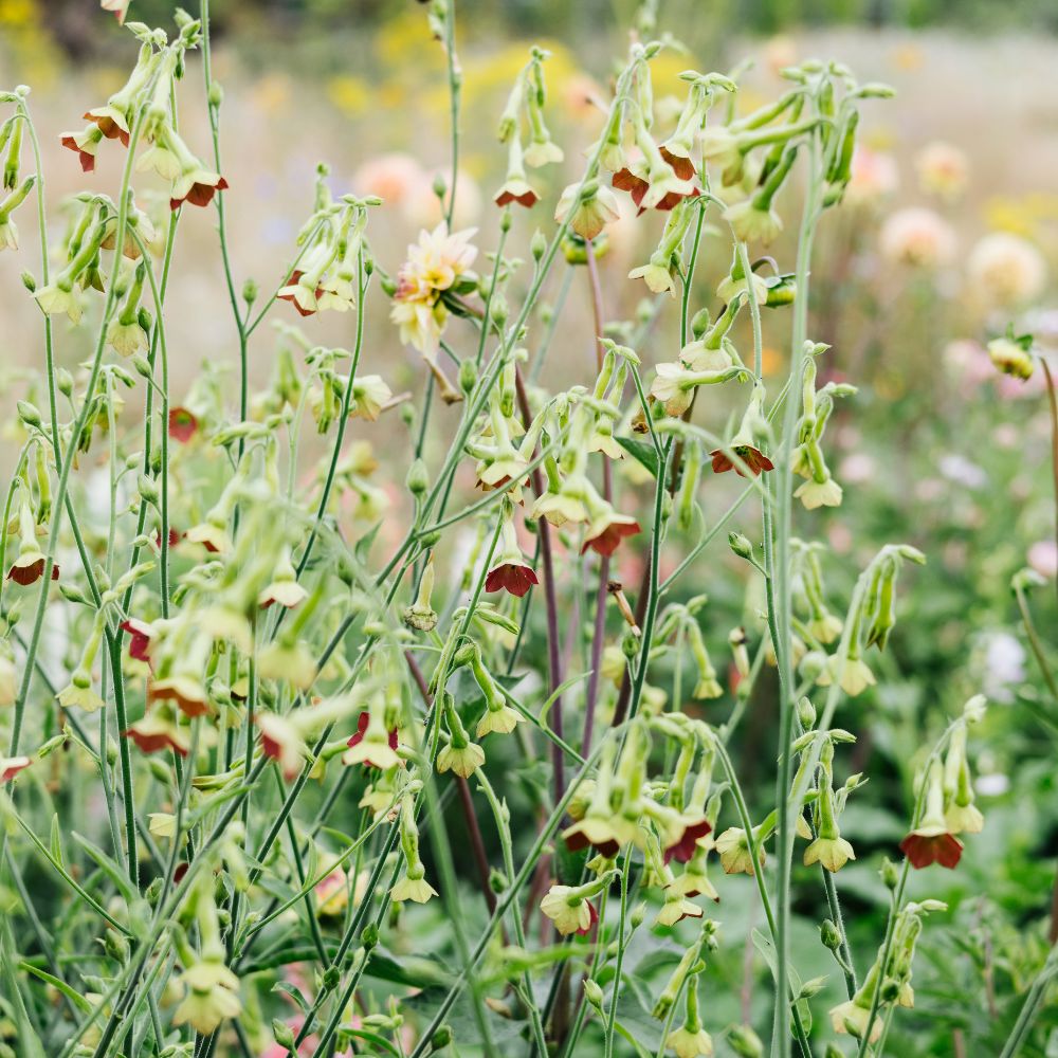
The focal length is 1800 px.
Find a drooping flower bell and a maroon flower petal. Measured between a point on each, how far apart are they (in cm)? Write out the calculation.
Drooping flower bell: pixel (827, 821), depth: about 65.6 cm
Maroon flower petal: pixel (932, 850), depth: about 62.9 cm
Offset in the image plane: about 3.3 cm
Depth offset = 65.6 - 62.9 = 2.7 cm
Distance = sqrt(offset in the image plane^2 + depth offset^2) = sqrt(3.3^2 + 2.7^2) = 4.3 cm
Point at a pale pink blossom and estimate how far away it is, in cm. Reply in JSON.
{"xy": [917, 238], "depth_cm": 181.0}
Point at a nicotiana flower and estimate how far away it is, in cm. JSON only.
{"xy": [932, 831], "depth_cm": 62.6}
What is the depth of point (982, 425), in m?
1.91
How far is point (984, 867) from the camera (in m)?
1.12
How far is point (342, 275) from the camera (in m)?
0.67
